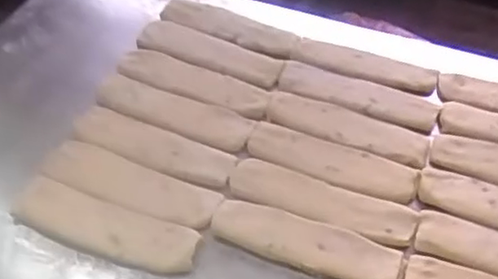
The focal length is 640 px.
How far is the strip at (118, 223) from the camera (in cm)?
63.4
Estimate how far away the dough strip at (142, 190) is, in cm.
67.1
